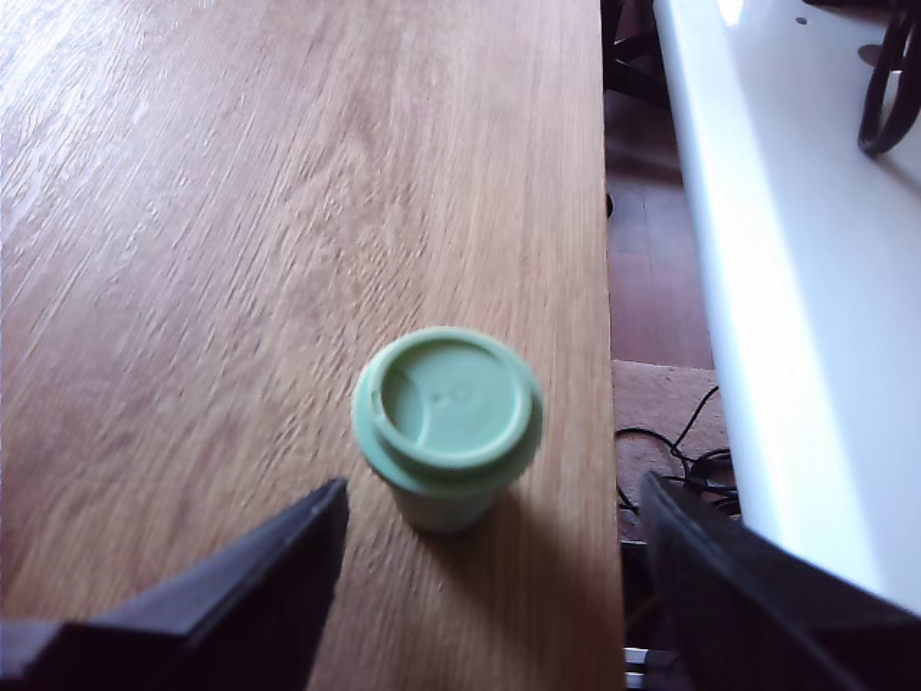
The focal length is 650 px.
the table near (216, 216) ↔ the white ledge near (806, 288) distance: 7.0 in
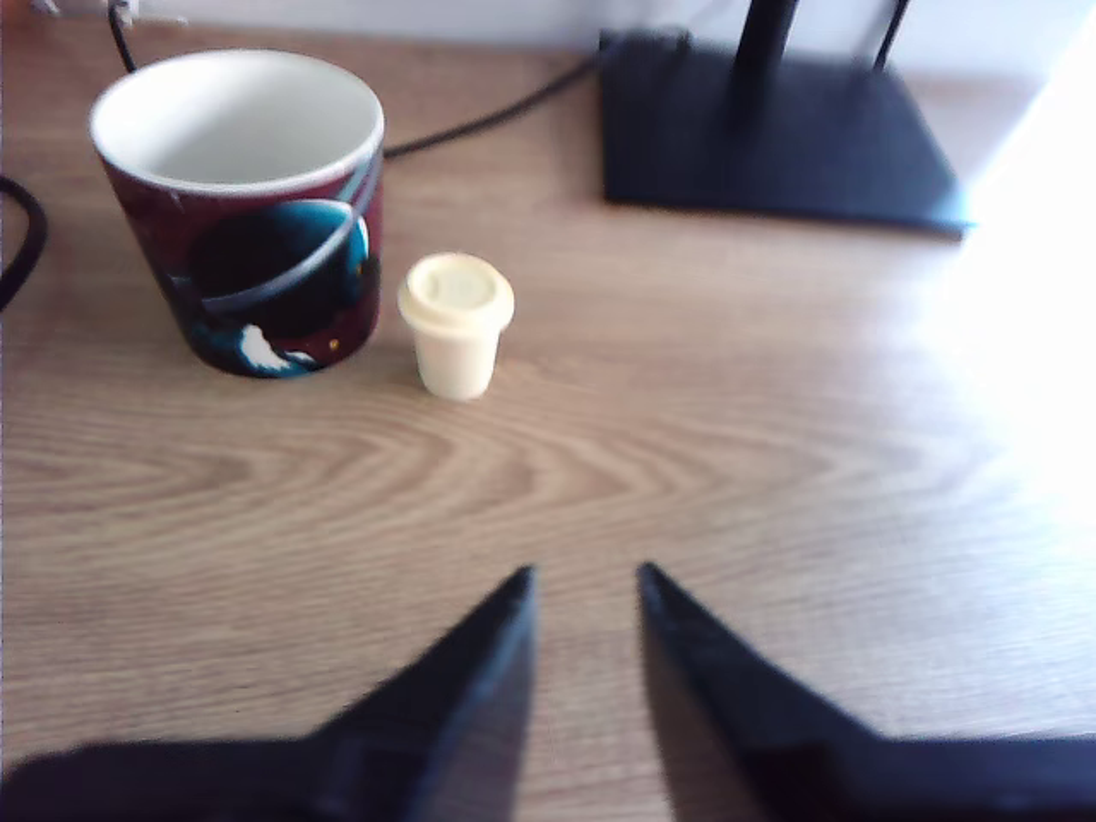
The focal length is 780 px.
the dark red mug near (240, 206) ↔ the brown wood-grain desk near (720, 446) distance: 6.7 in
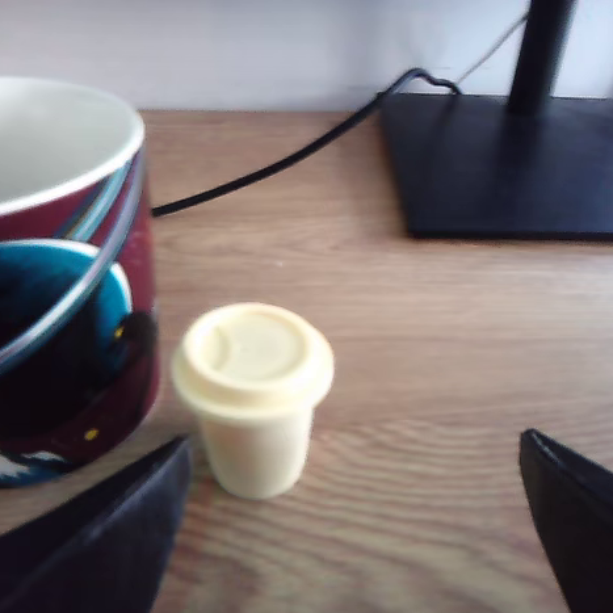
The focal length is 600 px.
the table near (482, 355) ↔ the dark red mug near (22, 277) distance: 5.7 in
